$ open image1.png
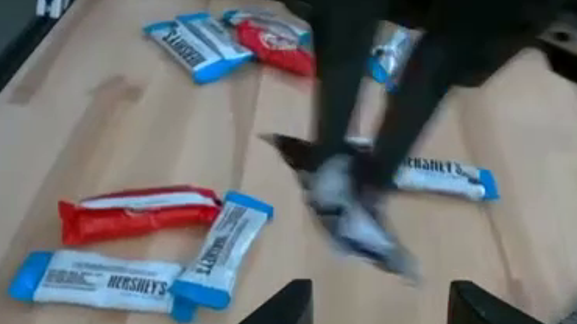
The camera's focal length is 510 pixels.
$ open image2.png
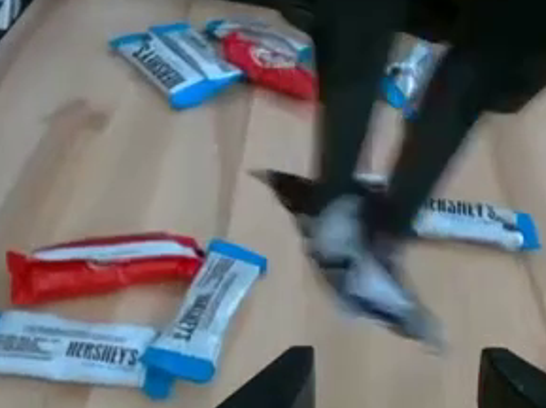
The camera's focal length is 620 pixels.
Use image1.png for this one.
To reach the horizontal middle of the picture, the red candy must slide right.
